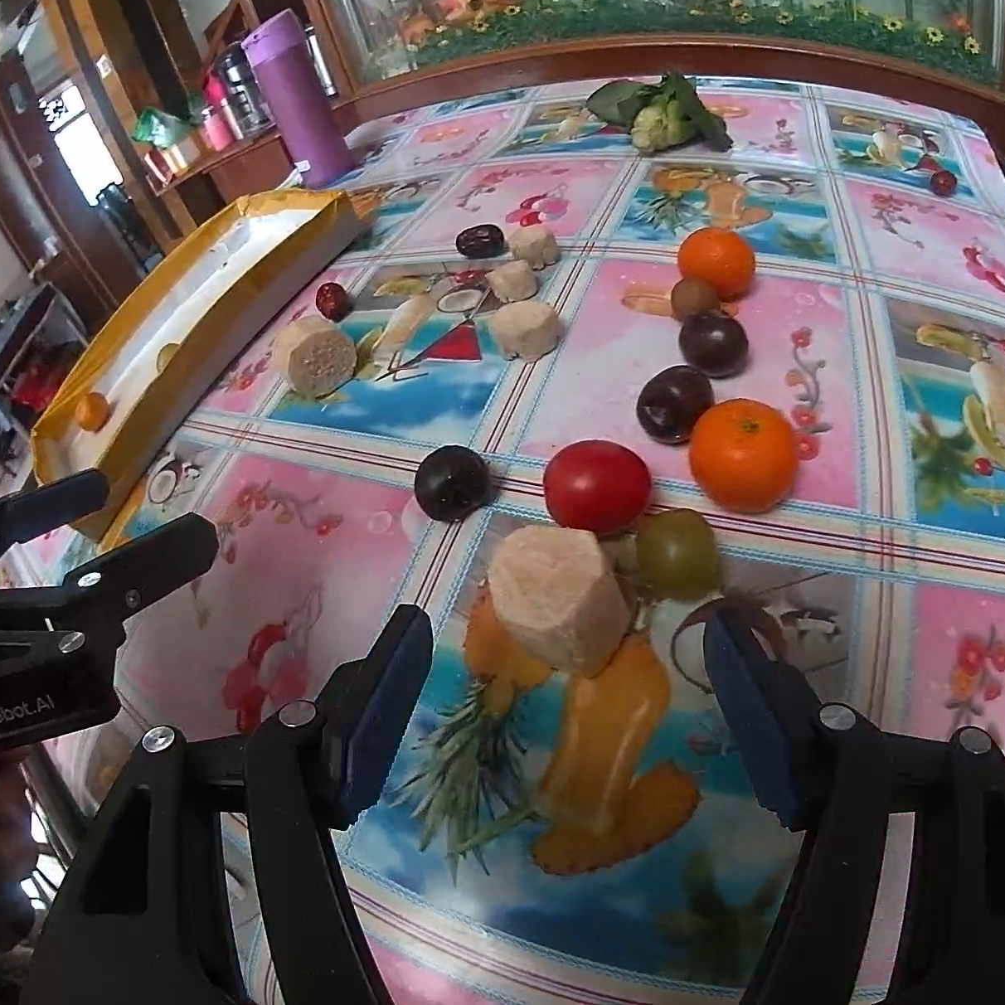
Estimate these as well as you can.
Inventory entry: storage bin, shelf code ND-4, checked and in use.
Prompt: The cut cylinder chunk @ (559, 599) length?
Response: approx. 44 mm

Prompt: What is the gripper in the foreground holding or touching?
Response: The gripper is open and isn't holding anything.

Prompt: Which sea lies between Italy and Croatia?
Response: The Adriatic Sea lies between Italy and Croatia.

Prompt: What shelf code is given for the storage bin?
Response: ND-4

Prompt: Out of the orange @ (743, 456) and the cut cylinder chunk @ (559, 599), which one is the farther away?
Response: the orange

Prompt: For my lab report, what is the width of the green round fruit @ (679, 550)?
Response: approx. 23 mm

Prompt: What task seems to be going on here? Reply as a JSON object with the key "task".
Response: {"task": "picking up or sorting fruit and other food pieces on a table"}

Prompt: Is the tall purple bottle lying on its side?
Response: No, it's upright.

